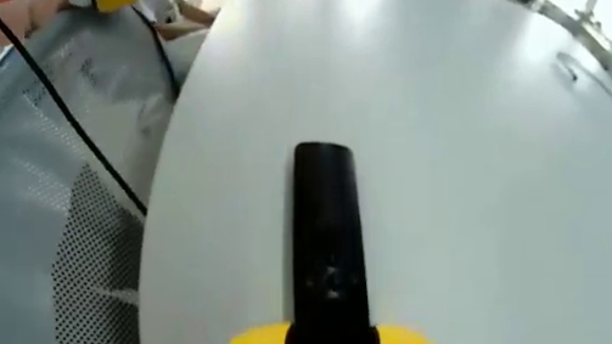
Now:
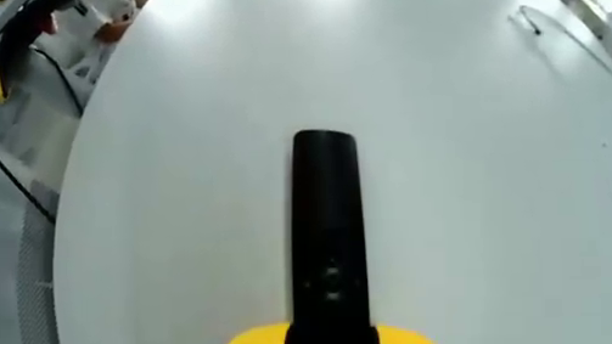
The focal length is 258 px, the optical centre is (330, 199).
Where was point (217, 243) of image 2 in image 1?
[433, 235]
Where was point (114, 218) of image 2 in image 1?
[278, 208]
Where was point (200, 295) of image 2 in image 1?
[421, 287]
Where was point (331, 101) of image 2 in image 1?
[482, 125]
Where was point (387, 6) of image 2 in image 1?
[481, 50]
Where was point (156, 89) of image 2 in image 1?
[301, 79]
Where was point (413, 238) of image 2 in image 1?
[550, 229]
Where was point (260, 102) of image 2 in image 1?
[431, 115]
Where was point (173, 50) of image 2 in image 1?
[303, 47]
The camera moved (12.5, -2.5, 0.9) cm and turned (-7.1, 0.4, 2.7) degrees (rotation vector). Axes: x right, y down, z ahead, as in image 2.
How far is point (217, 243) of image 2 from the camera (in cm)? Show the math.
Match in image 1: (433, 235)
Lens distortion: too large to triangulate
Depth by eye ≈ 13.6 cm
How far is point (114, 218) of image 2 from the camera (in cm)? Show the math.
Match in image 1: (278, 208)
Lens distortion: too large to triangulate
Depth by eye ≈ 13.9 cm
